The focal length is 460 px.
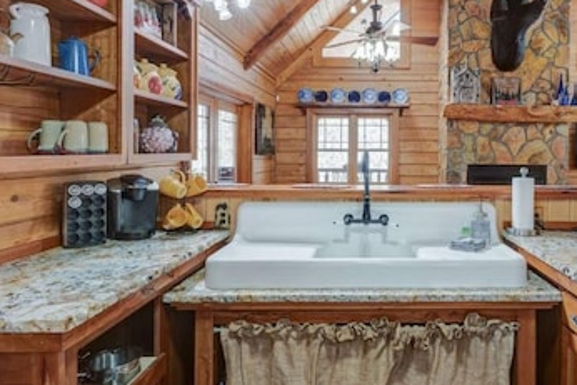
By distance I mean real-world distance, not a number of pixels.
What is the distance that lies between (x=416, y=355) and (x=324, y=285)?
0.48 metres

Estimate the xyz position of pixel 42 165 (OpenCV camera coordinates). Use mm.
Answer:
(-749, -95, 1598)

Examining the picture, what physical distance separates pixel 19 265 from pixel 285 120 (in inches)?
202

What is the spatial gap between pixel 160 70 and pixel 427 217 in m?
1.54

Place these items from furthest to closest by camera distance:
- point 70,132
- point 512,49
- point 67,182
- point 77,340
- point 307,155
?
point 307,155
point 512,49
point 67,182
point 70,132
point 77,340

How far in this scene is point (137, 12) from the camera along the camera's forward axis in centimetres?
218

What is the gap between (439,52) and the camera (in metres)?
5.93

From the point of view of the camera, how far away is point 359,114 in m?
6.46

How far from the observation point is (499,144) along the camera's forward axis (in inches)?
195

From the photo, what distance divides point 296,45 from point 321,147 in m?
1.52

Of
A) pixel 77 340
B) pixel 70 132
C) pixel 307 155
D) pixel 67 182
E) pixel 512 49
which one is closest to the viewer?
pixel 77 340

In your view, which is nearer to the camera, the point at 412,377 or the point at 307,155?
the point at 412,377

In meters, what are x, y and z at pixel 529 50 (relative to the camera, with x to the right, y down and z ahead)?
(2.85, -1.67, 4.84)

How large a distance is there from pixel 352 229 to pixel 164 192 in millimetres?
956

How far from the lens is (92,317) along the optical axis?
53.4 inches

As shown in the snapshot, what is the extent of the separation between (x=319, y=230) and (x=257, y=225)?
1.01ft

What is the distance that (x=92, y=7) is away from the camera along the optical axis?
1.76 m

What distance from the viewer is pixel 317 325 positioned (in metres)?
1.87

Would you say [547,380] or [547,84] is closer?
[547,380]

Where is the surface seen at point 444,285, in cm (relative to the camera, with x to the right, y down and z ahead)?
(63, 37, 178)

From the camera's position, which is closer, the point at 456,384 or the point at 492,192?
the point at 456,384

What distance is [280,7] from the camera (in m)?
4.36

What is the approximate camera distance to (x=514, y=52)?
15.2 ft
